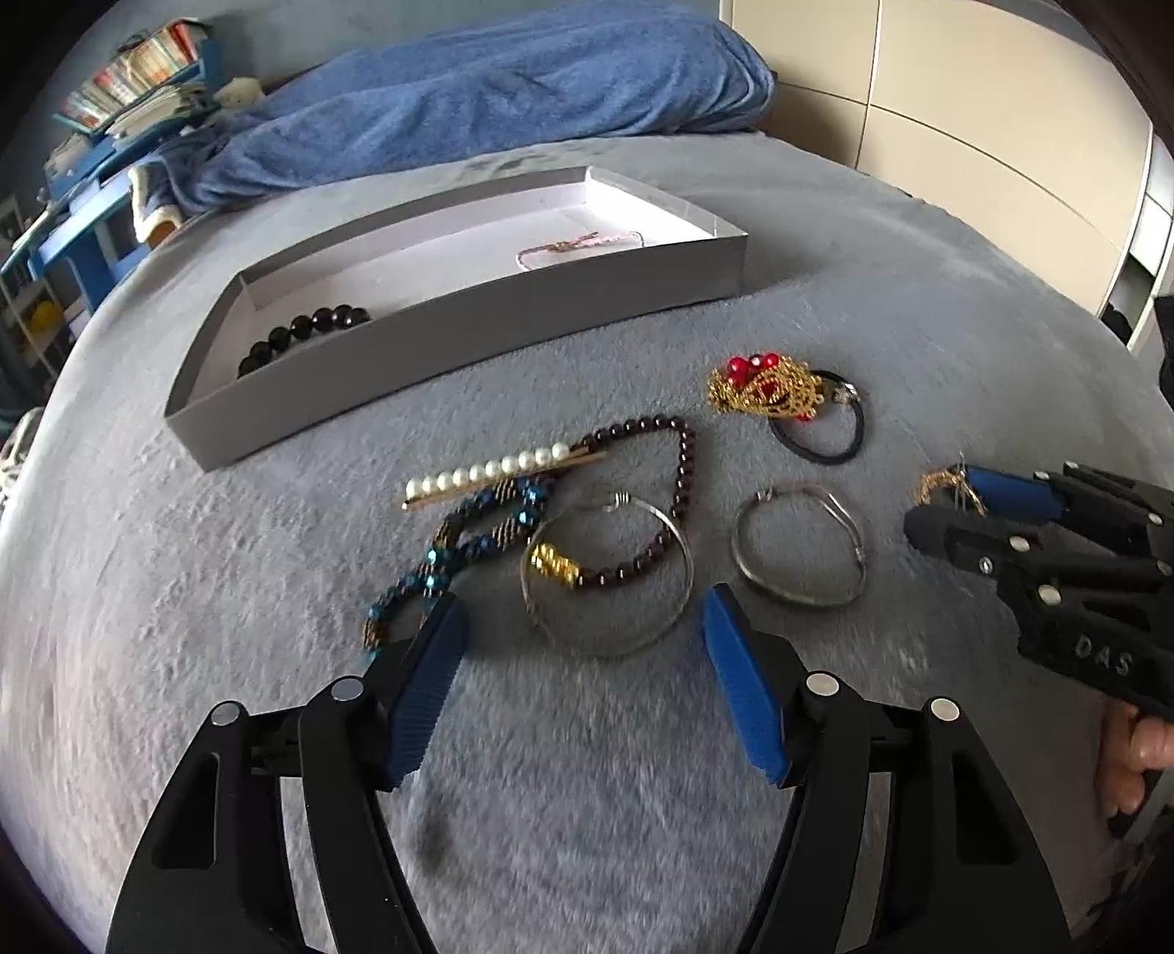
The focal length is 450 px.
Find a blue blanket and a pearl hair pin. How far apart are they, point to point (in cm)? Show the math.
Blue blanket: pixel (413, 120), depth ≈ 58.5 cm
Pearl hair pin: pixel (422, 492), depth ≈ 14.3 cm
Difference across the image ≈ 72.6 cm
Depth difference = 58.5 − 14.3 = 44.2 cm
Total distance = √(difference across the image² + depth difference²) = √(72.6² + 44.2²) = 85.0 cm
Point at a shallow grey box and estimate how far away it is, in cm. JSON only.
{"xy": [221, 419], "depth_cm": 13.8}
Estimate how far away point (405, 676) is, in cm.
7.5
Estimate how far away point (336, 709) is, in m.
0.06
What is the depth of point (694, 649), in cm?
11.1
